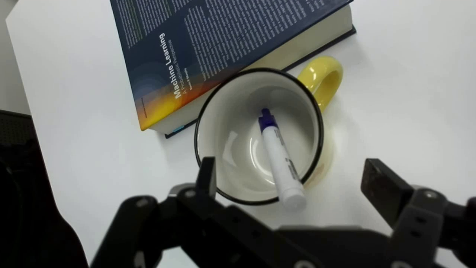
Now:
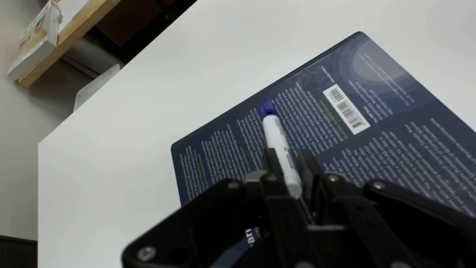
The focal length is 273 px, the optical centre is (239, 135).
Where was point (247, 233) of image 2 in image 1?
[164, 50]
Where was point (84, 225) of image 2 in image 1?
[57, 77]
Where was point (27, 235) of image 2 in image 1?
[21, 110]
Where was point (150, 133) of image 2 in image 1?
out of view
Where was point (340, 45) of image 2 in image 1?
out of view
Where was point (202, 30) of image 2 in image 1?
out of view
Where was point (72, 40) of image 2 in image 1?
out of view
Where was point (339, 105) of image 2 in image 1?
out of view
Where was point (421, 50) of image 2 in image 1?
out of view
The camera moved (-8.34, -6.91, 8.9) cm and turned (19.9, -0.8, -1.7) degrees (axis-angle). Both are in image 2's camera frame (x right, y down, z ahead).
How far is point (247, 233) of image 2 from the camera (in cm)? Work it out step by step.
In image 1: (164, 50)
Lens distortion: small
With the camera's turn undone = (164, 50) rotated by (-19.9, 0.8, 1.7) degrees = (172, 146)
Disparity in y = 146 - 233 = -87 px
Pixels from centre = 146 - 135 = 11 px
Depth = (focal length × move down - pixels from centre × move ahead) / disparity = (273 × (-6.91) - 11 × 8.9) / (-87) = (-1886.43 - 97.9) / (-87) = -1984.33 / (-87) = 22.8 cm
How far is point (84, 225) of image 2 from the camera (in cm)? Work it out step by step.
In image 1: (57, 77)
Lens distortion: small
With the camera's turn undone = (57, 77) rotated by (-19.9, 0.8, 1.7) degrees = (66, 168)
Disparity in y = 168 - 225 = -57 px
Pixels from centre = 168 - 135 = 33 px
Depth = (focal length × move down - pixels from centre × move ahead) / disparity = (273 × (-6.91) - 33 × 8.9) / (-57) = (-1886.43 - 293.7) / (-57) = -2180.13 / (-57) = 38.2 cm
